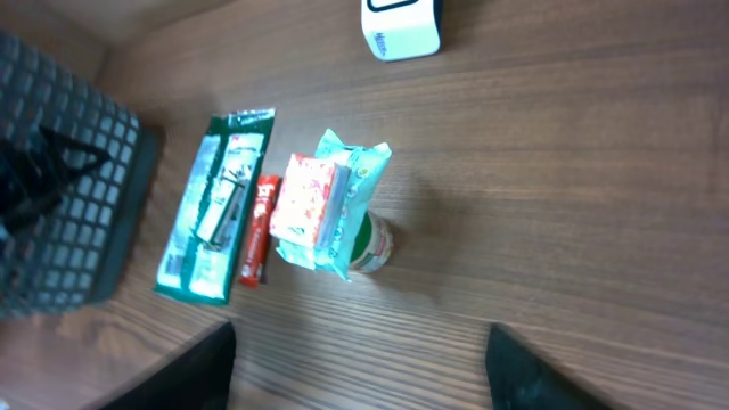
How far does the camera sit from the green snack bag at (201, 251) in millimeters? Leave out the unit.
521
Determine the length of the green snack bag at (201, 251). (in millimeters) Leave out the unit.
295
